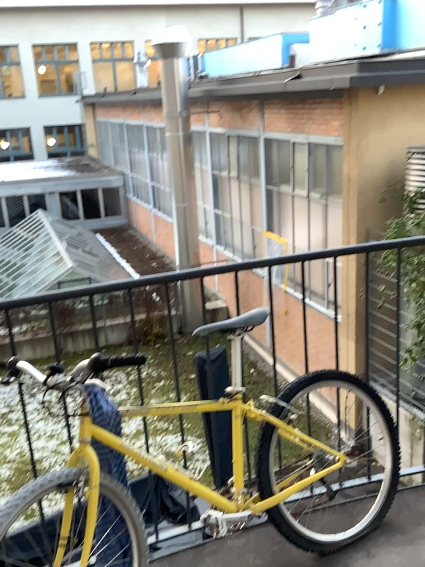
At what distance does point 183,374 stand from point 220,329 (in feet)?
0.65

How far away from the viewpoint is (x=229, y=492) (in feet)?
6.90

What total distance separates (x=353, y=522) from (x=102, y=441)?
3.54 ft

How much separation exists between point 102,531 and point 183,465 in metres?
0.36

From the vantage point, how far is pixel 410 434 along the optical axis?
103 inches

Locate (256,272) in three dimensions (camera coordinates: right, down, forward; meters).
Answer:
(0.15, -0.04, 2.24)

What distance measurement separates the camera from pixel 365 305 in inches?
93.9

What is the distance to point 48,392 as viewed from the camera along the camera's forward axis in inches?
72.9

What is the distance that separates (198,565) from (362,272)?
119 centimetres

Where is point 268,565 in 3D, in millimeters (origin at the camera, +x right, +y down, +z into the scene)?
(194, 975, 2190)

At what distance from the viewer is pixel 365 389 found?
242cm

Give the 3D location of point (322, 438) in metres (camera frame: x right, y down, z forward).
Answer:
(0.41, 0.57, 2.34)

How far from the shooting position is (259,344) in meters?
2.30

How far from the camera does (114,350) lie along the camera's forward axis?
2061 millimetres

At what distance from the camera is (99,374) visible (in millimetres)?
1926

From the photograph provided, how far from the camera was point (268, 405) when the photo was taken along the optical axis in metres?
2.28
